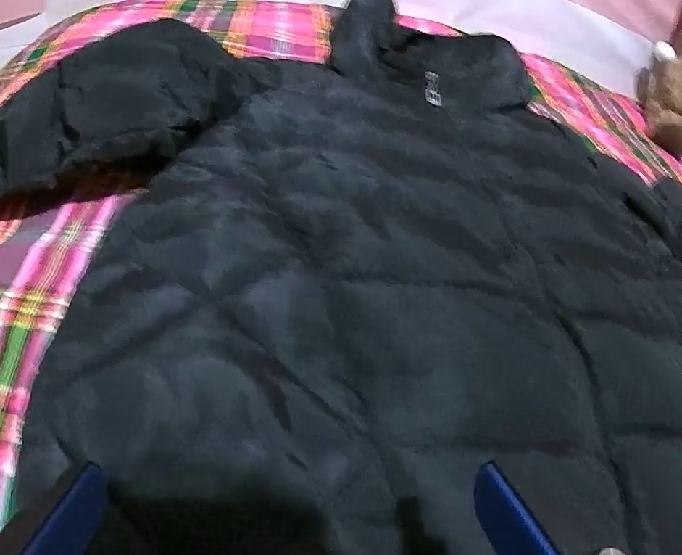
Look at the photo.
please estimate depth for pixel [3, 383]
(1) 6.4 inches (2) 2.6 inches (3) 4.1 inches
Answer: 1
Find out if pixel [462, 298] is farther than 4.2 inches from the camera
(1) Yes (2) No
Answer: 1
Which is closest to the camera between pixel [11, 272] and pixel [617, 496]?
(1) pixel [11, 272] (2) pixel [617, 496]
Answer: 2
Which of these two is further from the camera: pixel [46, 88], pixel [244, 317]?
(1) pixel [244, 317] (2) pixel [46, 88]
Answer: 2
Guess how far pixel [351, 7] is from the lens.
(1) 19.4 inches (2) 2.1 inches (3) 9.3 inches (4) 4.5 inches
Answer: 1
